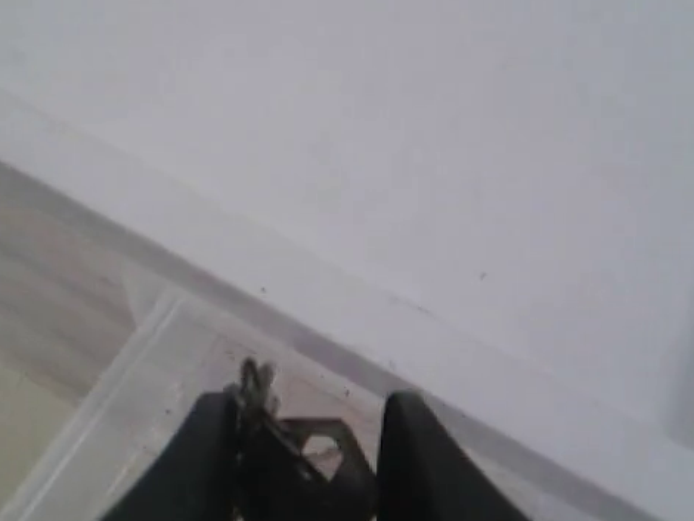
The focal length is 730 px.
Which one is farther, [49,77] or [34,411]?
[34,411]

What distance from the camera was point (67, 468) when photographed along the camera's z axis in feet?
1.219

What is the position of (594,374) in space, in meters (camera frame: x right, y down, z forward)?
(0.058, 0.027, 0.175)

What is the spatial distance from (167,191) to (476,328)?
87mm

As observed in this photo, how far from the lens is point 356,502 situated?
11.2 cm

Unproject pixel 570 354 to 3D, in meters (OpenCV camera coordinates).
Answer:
(0.053, 0.023, 0.177)

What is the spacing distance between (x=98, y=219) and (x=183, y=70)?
0.053 metres

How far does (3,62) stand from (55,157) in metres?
0.037

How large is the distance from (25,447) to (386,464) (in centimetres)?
32.6

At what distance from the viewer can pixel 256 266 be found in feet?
0.593

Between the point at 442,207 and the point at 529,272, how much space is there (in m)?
0.028

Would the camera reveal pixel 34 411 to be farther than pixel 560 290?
Yes

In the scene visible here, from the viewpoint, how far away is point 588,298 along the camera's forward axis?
0.185m

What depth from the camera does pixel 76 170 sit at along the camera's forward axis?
19.2 centimetres

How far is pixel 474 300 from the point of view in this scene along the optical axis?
183 millimetres

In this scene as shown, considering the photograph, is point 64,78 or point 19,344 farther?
point 19,344

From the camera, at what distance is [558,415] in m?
0.166

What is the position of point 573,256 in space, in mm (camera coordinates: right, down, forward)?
(58, -1, 191)

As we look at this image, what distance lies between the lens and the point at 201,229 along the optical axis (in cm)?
18.5

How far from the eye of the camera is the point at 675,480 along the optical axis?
6.40 inches

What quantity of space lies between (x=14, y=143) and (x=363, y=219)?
0.318 ft
